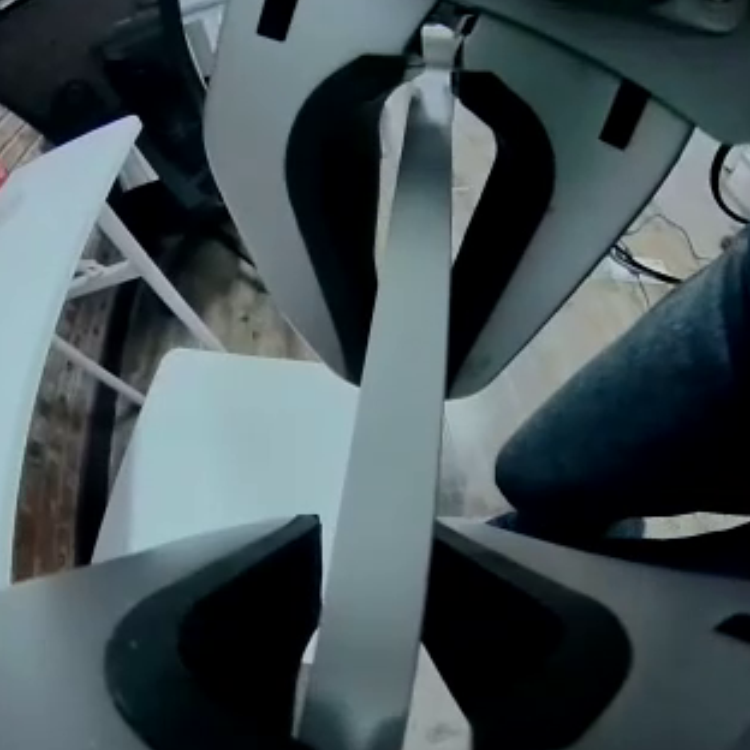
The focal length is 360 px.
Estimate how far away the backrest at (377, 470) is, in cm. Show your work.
Real size ~ 1.8 cm
Endpoints: (347, 466), (435, 478)
Size in pixels = sqrt((435 - 347)**2 + (478 - 466)**2) = 89 px
Distance from the camera = focal length * real size / size in pixels = 360 * 1.8 / 89 = 7.3 cm
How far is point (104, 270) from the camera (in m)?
0.573
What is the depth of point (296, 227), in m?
0.089
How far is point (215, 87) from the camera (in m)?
0.071
